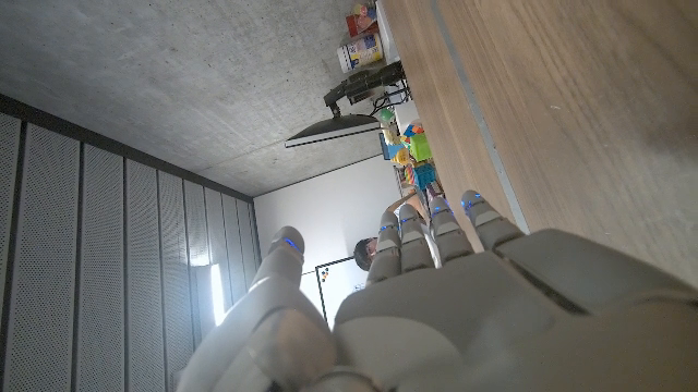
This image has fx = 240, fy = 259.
Which would the camera see as farther away: the spot at pixel column 250, row 125 or the spot at pixel column 235, row 46?
A. the spot at pixel column 250, row 125
B. the spot at pixel column 235, row 46
Answer: A. the spot at pixel column 250, row 125
Which would the camera see as farther away: the spot at pixel column 508, row 84 or the spot at pixel column 81, row 250?
A. the spot at pixel column 508, row 84
B. the spot at pixel column 81, row 250
Answer: B. the spot at pixel column 81, row 250
Which would the camera see as farther away: the spot at pixel column 120, row 363 or the spot at pixel column 575, row 97?
A. the spot at pixel column 575, row 97
B. the spot at pixel column 120, row 363
Answer: B. the spot at pixel column 120, row 363
Tell me the distance from the camera to the spot at pixel column 175, row 210.
A. 318 cm
B. 602 cm
C. 168 cm
Answer: C. 168 cm
If you stretched a string from the spot at pixel column 235, row 46 straight to the spot at pixel column 250, row 125, how long would it be?
A. 31 cm
B. 172 cm
C. 97 cm
D. 55 cm
Answer: D. 55 cm
Let me check the distance from the spot at pixel column 81, row 250 to the spot at pixel column 175, row 210.
A. 25 cm
B. 57 cm
C. 38 cm
D. 17 cm
Answer: B. 57 cm
